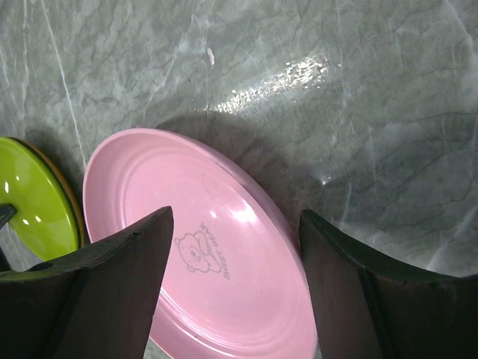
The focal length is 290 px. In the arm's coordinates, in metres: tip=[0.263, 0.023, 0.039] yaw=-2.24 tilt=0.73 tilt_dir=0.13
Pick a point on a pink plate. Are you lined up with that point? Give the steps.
Pink plate: pixel (234, 301)
Where the gripper would land if it went straight down: (263, 193)
Gap right in the image ≈ -0.017 m
Gap up in the image ≈ -0.086 m
Image right, in the arm's axes = (cos(yaw), sin(yaw)) = (cos(-2.24), sin(-2.24)) = (-0.620, -0.784)
Image up, in the arm's axes = (-sin(yaw), cos(yaw)) = (0.784, -0.620)
Move = gap right * image right + gap up * image up = -0.017 * (-0.620, -0.784) + (-0.086) * (0.784, -0.620) = (-0.057, 0.067) m
Target = tip + move = (0.263, 0.023) + (-0.057, 0.067) = (0.206, 0.090) m
Length of the move = sqrt((-0.057)^2 + 0.067^2) = 0.088 m
Lined up (within 0.02 m)? 0.088 >= 0.02, so no
